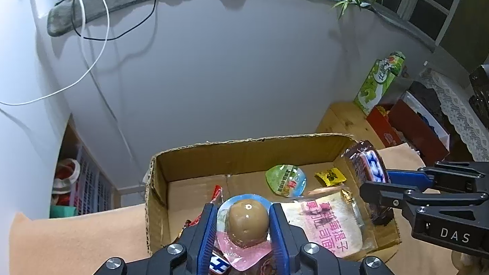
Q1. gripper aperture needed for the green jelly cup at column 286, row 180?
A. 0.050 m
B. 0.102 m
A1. A

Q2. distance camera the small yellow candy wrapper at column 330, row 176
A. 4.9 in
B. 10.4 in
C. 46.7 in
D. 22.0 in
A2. B

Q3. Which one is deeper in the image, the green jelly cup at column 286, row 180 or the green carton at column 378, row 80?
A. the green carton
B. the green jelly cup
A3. A

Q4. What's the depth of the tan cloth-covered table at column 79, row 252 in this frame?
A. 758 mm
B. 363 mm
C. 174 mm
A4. C

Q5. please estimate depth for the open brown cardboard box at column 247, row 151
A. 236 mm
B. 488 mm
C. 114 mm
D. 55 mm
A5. A

